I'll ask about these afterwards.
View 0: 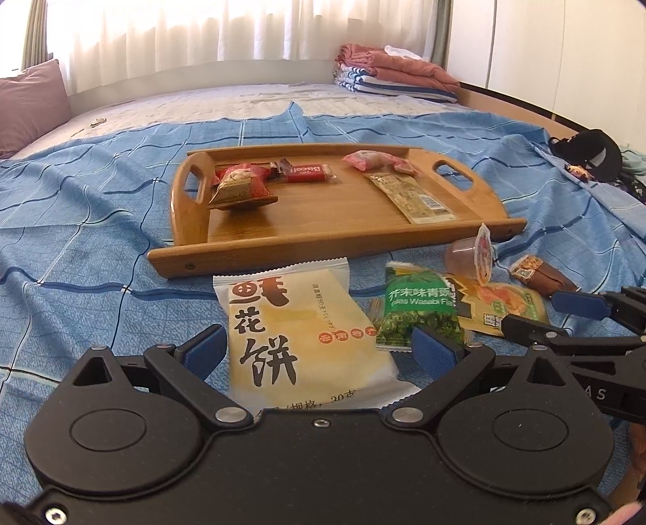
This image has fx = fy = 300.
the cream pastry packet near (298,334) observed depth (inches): 5.8
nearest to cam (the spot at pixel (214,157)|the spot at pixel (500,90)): spot at pixel (214,157)
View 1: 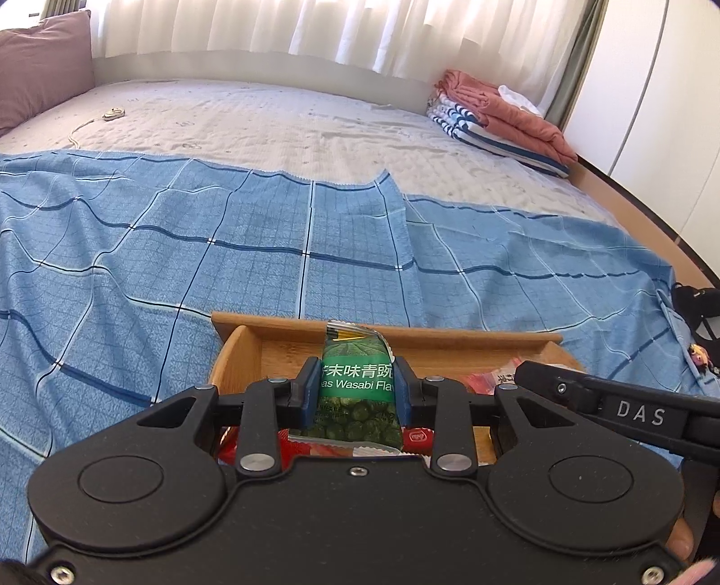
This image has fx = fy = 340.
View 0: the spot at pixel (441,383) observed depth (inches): 2.8
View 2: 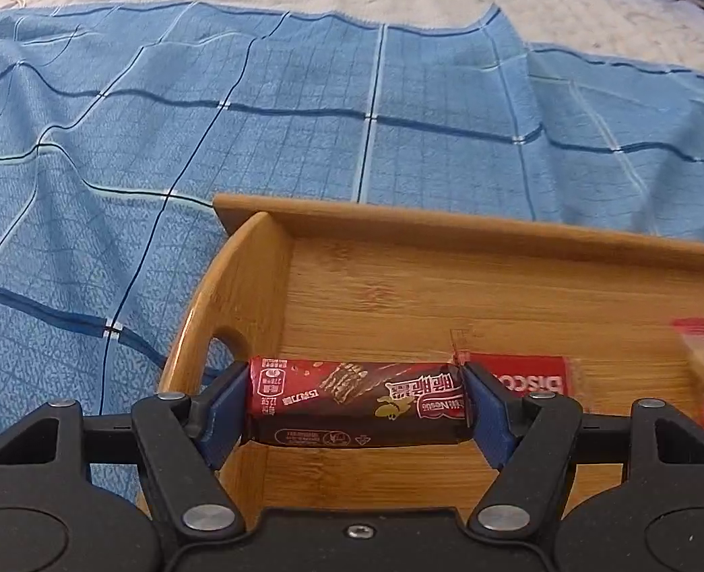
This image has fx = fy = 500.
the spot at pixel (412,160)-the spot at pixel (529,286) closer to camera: spot at pixel (529,286)
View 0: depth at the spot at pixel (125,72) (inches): 43.2
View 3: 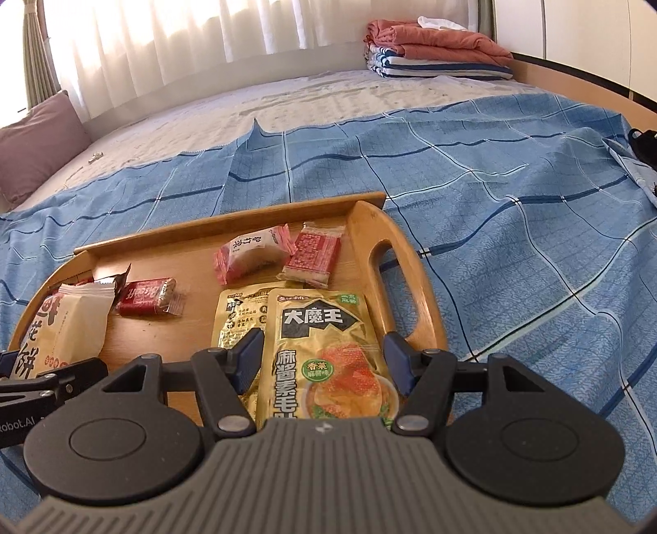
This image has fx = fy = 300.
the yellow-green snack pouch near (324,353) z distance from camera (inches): 6.1
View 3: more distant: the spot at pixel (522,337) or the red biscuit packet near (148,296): red biscuit packet near (148,296)
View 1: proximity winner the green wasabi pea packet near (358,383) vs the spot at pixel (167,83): green wasabi pea packet near (358,383)
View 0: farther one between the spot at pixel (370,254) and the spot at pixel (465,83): spot at pixel (465,83)
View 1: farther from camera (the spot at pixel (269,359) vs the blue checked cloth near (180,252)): blue checked cloth near (180,252)
